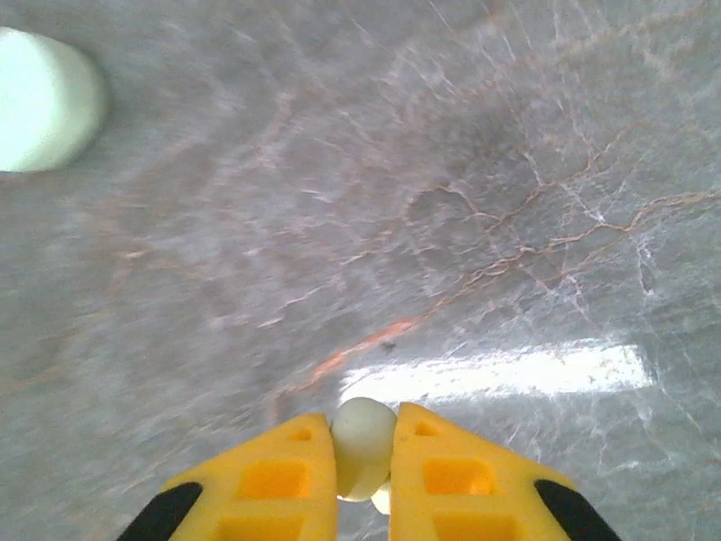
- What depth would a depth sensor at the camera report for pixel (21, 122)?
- 6.6 inches
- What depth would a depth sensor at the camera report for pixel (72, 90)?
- 6.5 inches
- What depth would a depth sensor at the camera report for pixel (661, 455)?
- 6.3 inches
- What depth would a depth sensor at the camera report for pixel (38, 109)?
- 6.5 inches
